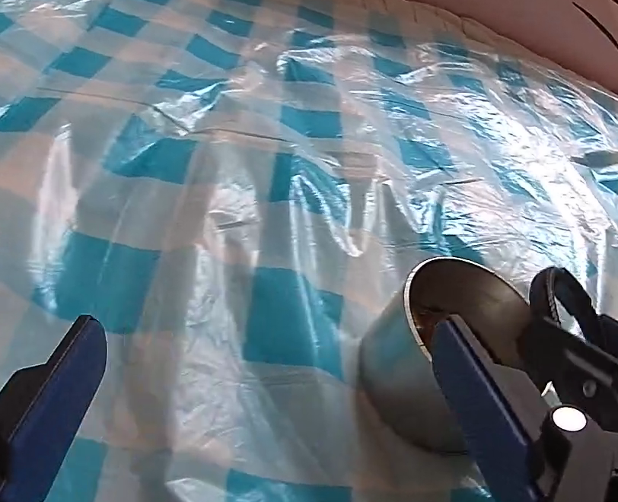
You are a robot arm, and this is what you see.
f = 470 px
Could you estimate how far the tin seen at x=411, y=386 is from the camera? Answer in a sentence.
It's 21.0 cm away.
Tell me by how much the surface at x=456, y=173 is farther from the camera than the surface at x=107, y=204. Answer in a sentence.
The surface at x=456, y=173 is 14.7 cm farther back.
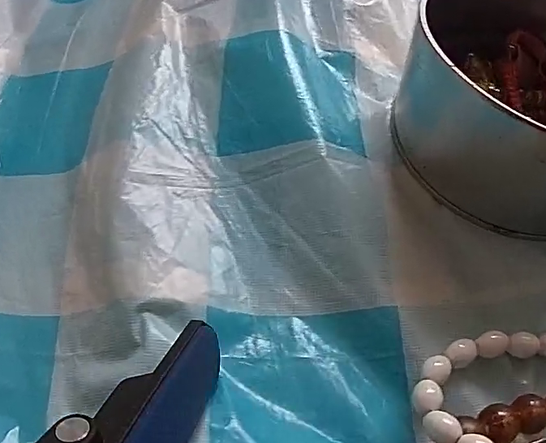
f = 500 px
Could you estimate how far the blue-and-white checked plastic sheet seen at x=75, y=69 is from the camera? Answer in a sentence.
It's 20.5 cm away.
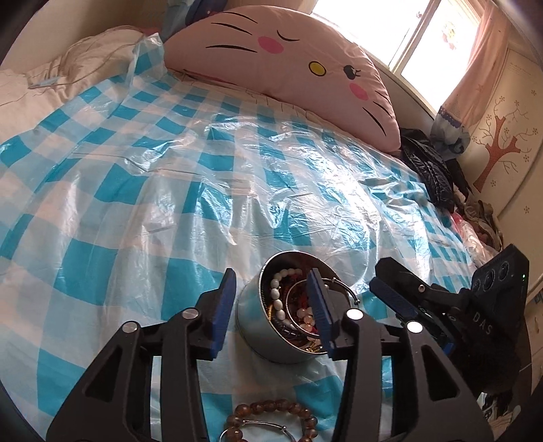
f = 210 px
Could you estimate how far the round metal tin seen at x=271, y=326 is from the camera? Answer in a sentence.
It's 13.1 cm away.
